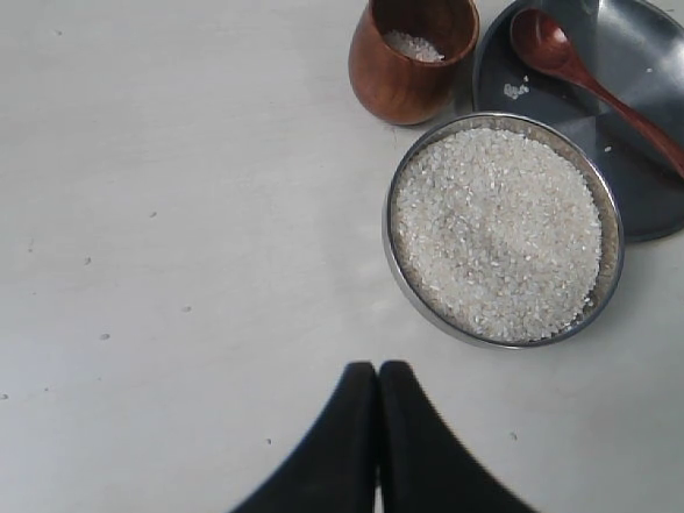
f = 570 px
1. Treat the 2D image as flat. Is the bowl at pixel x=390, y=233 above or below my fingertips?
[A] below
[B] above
B
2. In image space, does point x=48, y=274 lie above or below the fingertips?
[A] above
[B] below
A
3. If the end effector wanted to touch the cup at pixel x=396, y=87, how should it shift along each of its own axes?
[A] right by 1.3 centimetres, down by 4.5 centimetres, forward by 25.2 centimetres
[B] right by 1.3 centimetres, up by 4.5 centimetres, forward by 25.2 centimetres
B
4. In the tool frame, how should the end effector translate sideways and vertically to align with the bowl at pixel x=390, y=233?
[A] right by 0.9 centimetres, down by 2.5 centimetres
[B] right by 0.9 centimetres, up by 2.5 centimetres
A
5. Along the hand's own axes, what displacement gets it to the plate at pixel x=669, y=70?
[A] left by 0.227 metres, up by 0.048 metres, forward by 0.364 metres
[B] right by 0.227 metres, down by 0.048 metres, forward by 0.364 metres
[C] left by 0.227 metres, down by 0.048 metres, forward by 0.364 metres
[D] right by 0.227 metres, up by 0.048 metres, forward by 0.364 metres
D
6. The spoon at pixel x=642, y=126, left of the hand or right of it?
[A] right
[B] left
A
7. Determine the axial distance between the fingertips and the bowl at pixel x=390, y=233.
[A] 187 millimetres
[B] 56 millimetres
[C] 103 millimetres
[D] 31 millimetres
A
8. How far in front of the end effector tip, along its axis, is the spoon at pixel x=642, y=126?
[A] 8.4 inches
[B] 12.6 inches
B
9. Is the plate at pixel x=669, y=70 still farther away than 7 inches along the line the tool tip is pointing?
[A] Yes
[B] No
A
